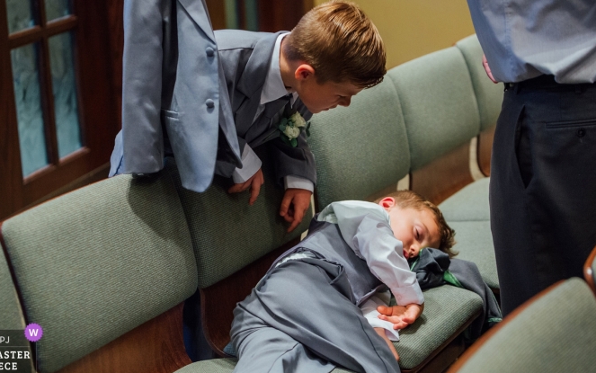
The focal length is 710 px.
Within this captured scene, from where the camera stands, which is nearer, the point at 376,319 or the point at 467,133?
the point at 376,319

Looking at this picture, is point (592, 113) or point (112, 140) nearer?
point (592, 113)

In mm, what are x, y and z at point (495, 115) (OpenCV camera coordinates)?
(919, -330, 3295)

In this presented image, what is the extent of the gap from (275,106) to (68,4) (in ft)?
6.52

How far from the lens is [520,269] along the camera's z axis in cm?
176

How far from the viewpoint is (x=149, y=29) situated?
64.4 inches

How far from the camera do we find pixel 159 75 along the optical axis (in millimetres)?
1664

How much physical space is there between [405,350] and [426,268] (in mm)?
337

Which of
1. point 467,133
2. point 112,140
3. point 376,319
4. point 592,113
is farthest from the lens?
point 112,140

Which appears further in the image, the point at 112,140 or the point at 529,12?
the point at 112,140

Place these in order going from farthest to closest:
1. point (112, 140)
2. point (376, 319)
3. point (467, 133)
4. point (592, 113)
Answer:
point (112, 140), point (467, 133), point (376, 319), point (592, 113)

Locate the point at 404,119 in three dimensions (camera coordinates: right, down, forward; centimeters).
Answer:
(41, -26, 275)

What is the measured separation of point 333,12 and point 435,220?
2.50 feet

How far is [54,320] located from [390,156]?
1436 mm

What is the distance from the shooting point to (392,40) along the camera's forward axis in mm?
4589

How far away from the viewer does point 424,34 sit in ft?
14.7

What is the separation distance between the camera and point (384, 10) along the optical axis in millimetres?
4514

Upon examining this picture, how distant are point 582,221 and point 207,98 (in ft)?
3.01

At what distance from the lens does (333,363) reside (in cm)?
172

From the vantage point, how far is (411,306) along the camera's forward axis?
1906 millimetres

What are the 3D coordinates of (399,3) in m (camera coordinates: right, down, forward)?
(0.64, -1.16, 4.47)

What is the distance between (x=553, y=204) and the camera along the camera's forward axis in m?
1.64

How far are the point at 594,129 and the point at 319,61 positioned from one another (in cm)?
65
